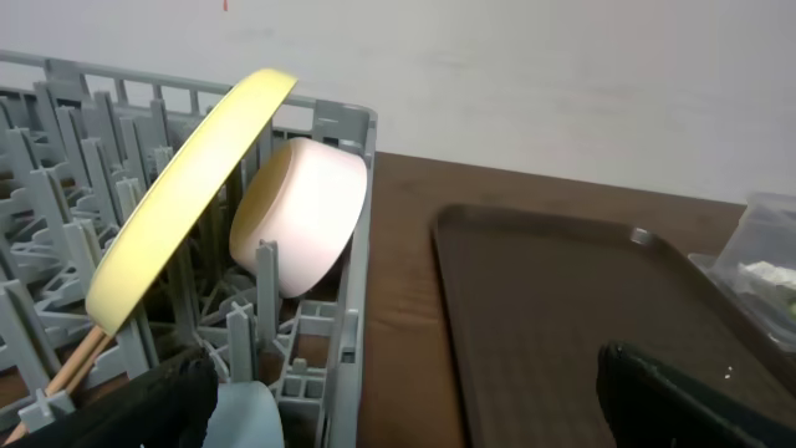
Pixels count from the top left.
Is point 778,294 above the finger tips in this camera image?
Yep.
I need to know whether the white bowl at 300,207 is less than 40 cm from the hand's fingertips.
yep
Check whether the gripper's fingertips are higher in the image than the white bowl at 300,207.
Nope.
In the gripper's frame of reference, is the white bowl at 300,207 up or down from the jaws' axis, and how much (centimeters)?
In the tool frame, the vertical correction needed to align with the white bowl at 300,207 is 3.2 cm down.
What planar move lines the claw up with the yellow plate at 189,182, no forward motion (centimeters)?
To face the yellow plate at 189,182 head-on, the hand should translate 9.1 cm left and 1.2 cm up.
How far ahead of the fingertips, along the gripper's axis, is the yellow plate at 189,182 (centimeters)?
The remaining forward travel before the fingers are even with the yellow plate at 189,182 is 9.4 cm.
